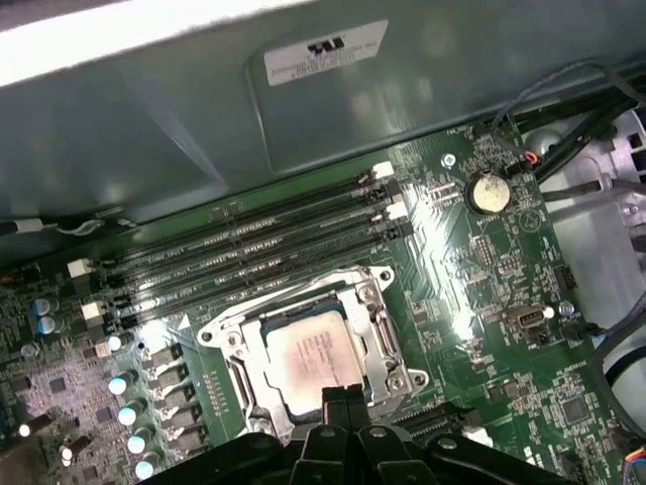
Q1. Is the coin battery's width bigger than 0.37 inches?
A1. yes

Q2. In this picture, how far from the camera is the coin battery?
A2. 8.1 inches

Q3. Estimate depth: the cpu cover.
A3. 7.8 inches

